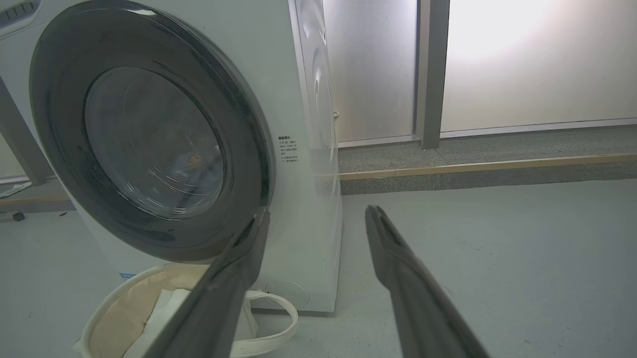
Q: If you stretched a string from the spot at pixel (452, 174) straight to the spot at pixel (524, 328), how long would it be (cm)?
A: 66.3 centimeters
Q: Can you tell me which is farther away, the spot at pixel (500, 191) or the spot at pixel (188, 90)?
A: The spot at pixel (500, 191)
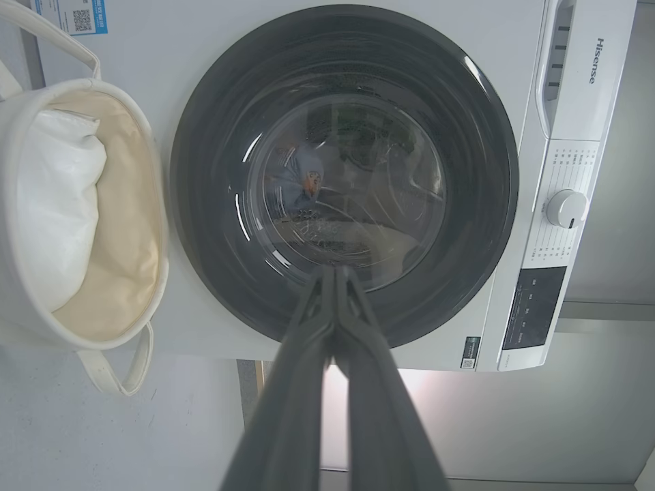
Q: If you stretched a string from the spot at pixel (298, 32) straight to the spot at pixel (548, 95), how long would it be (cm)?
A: 32.0 centimeters
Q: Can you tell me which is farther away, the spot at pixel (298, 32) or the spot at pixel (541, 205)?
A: The spot at pixel (541, 205)
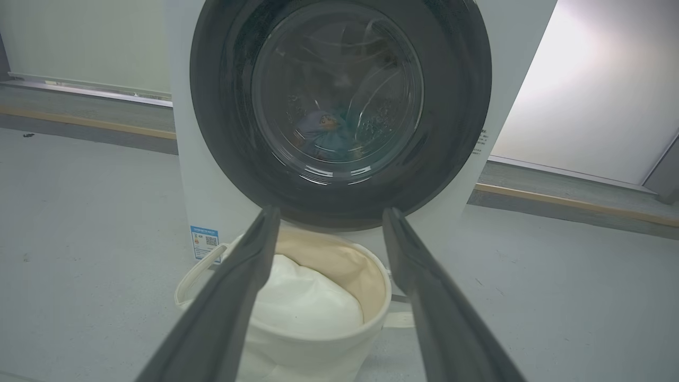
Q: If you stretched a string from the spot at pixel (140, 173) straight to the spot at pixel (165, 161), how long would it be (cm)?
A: 13.7 centimeters
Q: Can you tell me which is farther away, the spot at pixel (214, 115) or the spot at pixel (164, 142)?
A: The spot at pixel (164, 142)
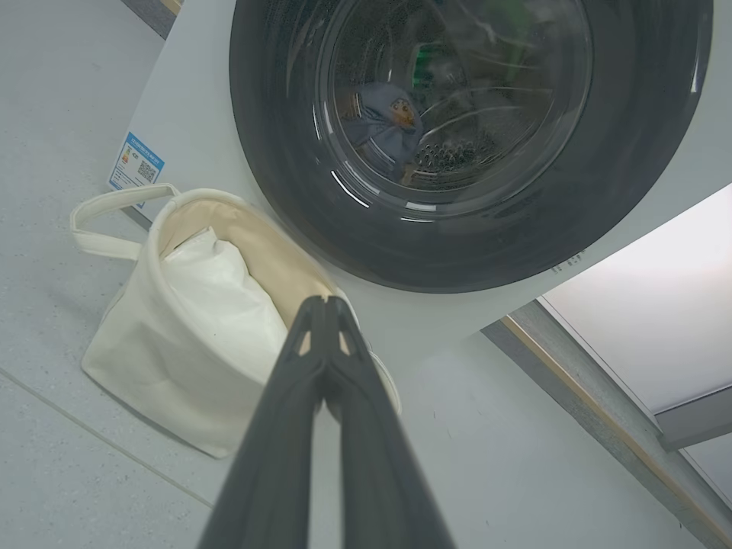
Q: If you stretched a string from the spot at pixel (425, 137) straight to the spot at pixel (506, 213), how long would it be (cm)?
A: 15.7 centimeters
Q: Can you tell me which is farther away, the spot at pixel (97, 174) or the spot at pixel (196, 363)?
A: The spot at pixel (97, 174)
